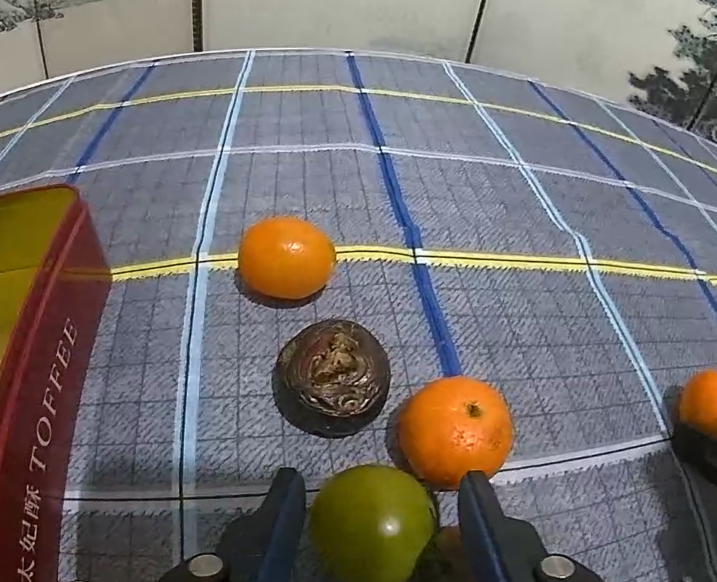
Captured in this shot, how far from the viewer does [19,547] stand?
0.085 metres

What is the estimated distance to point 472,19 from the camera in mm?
697

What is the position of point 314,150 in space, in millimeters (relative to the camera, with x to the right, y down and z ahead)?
(-28, -91, 279)

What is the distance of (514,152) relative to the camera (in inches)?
12.40

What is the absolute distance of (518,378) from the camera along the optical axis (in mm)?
175

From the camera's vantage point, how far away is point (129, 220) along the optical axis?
0.220 metres

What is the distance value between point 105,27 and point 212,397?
0.924 metres

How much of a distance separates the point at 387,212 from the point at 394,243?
0.025 metres

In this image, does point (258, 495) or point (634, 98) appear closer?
point (258, 495)

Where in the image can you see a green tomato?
(373,528)

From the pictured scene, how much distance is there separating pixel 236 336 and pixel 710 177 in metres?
0.546

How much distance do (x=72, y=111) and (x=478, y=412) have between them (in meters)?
0.410

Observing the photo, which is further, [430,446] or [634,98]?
[634,98]

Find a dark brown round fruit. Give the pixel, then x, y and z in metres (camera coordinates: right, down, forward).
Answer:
[331, 376], at (-0.008, 0.027, 0.140)

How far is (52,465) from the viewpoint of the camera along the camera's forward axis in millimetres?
117

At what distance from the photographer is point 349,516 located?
102mm

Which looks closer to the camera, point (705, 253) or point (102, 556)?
point (102, 556)

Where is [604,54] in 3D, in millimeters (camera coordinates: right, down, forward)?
(455, -479, 679)

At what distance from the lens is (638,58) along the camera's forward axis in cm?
65.8
